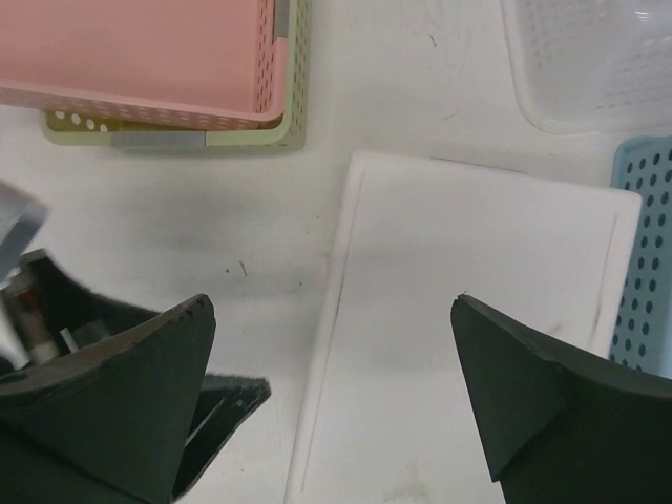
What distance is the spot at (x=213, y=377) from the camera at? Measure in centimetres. 21.9 centimetres
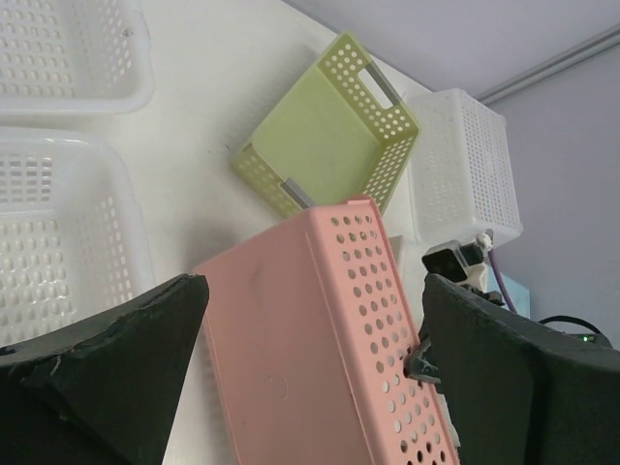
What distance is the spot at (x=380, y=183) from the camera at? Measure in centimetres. 60.3 centimetres
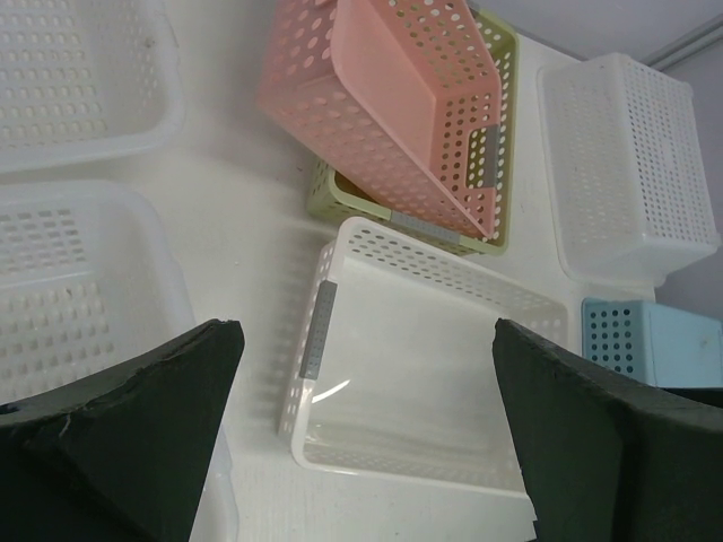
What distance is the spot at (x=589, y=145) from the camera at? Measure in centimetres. 61.7 centimetres
